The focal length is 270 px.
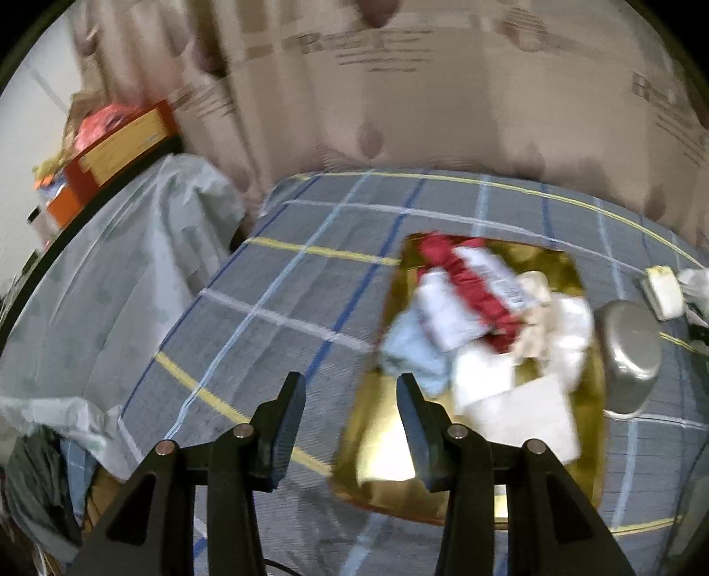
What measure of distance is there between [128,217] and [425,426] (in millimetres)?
763

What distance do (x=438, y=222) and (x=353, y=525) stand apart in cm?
34.5

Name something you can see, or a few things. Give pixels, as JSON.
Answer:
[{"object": "tray", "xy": [594, 443]}]

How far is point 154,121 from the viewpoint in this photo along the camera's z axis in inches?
18.19

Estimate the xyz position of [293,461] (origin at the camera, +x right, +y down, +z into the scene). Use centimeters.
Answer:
(-4.4, 12.3, 18.5)

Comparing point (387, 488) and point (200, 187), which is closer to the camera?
point (387, 488)

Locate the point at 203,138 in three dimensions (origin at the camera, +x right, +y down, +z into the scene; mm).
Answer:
(-393, -450, 551)

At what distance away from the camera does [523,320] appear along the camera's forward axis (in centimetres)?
18.9

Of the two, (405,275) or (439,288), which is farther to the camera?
(405,275)

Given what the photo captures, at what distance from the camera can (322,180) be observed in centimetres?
48.5

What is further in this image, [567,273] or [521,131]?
[521,131]

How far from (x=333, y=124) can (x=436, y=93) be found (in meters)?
0.215

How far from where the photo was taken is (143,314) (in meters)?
0.583

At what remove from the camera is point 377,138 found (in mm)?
430

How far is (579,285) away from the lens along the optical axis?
180mm

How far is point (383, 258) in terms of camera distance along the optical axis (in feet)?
1.024

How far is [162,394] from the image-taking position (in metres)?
0.244

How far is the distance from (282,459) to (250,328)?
0.227 m
